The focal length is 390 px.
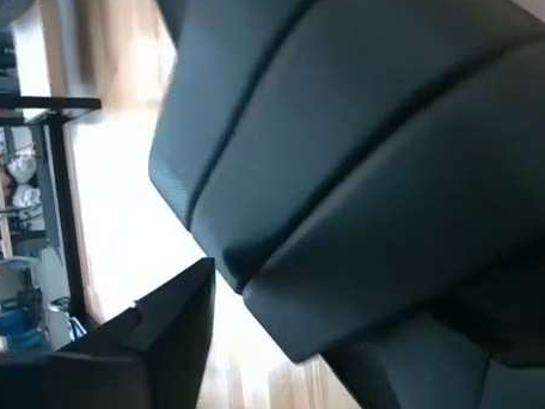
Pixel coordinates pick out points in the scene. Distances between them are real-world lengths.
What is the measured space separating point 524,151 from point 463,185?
0.068ft

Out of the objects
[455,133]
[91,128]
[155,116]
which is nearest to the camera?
[455,133]

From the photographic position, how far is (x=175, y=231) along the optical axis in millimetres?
293

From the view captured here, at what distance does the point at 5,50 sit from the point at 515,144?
3.571 metres

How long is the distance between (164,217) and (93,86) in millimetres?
189

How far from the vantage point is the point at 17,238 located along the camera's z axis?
108.35 inches

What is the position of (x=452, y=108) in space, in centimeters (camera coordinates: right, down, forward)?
(3.3, -1.8, 7.2)

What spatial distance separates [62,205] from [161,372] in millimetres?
567

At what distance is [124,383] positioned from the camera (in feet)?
0.160

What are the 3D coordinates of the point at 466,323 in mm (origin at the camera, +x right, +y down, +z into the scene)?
(35, 21, 70)

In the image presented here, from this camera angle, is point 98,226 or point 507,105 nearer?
point 507,105

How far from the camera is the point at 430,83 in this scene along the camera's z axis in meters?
0.072

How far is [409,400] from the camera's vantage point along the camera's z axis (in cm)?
8.2

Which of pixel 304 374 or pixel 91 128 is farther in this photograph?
pixel 91 128

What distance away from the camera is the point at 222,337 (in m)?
0.258

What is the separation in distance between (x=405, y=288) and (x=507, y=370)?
0.029 metres

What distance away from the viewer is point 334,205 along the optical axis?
8.6cm

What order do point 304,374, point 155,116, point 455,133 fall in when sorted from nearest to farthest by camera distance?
point 455,133 → point 304,374 → point 155,116

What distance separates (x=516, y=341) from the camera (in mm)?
65

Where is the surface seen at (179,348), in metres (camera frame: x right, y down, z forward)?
(-0.017, 0.027, 0.071)

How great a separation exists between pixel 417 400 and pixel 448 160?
0.158ft

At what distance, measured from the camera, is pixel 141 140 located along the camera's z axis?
321 mm

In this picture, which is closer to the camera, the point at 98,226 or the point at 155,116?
the point at 155,116
